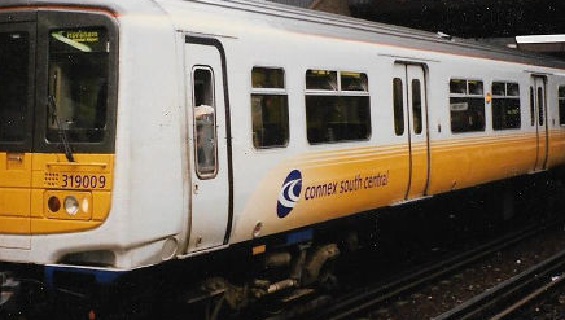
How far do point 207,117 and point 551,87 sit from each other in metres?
9.81

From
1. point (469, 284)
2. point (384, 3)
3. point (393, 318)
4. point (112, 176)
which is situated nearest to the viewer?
point (112, 176)

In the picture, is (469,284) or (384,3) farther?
(384,3)

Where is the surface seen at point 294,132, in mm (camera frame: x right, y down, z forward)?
(112, -254, 6980)

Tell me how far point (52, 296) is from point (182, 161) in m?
1.38

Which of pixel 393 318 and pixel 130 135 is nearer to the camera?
pixel 130 135

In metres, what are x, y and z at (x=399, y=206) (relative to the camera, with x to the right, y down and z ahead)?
(1.39, 0.55, 9.09)

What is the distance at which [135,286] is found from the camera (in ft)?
18.1

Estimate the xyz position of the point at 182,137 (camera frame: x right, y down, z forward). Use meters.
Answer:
(-0.76, -0.17, 5.63)

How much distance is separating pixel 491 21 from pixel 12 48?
73.7ft

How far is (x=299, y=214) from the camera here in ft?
23.3

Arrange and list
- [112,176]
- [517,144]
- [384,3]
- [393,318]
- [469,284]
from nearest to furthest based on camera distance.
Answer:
[112,176] < [393,318] < [469,284] < [517,144] < [384,3]

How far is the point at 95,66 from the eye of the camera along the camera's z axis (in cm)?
540

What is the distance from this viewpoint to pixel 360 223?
840 cm

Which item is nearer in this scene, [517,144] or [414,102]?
[414,102]

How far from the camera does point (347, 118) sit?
784 centimetres

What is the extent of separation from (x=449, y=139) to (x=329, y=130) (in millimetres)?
2923

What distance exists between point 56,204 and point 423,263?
258 inches

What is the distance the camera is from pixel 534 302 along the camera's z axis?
29.0 ft

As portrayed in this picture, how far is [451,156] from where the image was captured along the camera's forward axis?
1002 cm

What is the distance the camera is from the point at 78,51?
5.46m

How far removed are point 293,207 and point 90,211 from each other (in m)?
2.26

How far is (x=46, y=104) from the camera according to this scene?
5.50m
